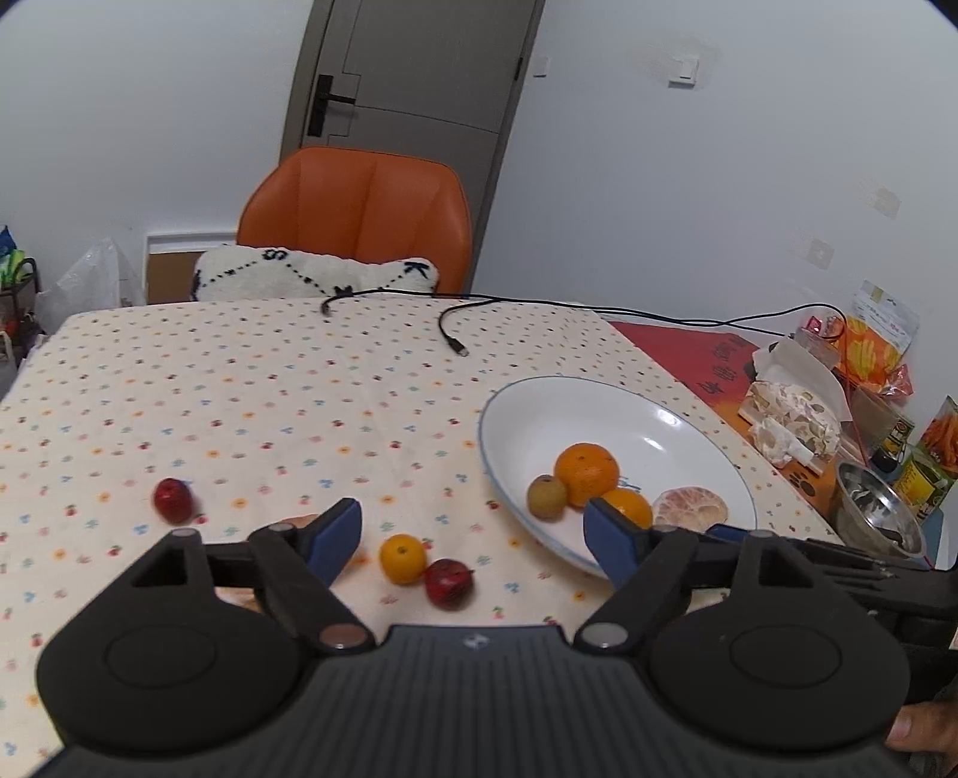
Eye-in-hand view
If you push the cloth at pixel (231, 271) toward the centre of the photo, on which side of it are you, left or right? left
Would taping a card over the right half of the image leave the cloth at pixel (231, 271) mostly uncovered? yes
